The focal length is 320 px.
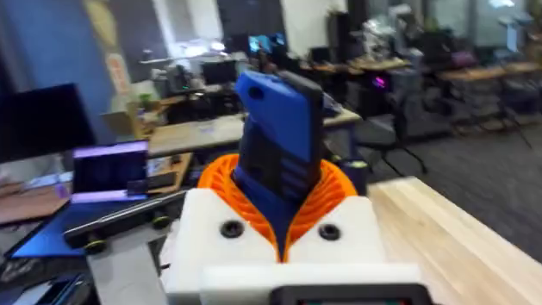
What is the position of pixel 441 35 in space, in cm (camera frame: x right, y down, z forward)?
(223.1, -152.9, 405.6)

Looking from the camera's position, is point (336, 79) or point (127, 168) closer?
point (127, 168)

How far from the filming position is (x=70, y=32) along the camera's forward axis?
2736mm

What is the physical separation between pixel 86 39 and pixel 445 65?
4109 mm

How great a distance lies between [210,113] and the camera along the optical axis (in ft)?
11.963

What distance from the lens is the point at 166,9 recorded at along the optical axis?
17.805 feet

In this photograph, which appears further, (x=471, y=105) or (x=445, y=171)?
(x=471, y=105)

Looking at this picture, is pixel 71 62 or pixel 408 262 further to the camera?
pixel 71 62

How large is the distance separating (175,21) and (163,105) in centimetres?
187.5

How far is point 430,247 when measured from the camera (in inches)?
26.36

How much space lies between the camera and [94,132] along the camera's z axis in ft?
5.987

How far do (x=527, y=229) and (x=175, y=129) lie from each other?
2800 millimetres

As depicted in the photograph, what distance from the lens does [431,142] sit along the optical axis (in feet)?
12.251

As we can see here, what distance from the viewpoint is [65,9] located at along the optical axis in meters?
2.681

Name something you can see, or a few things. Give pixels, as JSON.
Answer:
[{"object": "screwdriver", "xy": [279, 144]}]

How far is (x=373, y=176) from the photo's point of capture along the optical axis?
306.0 cm

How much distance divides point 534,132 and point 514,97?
22.88 inches

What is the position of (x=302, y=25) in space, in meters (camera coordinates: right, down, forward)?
(0.625, -2.560, 6.287)
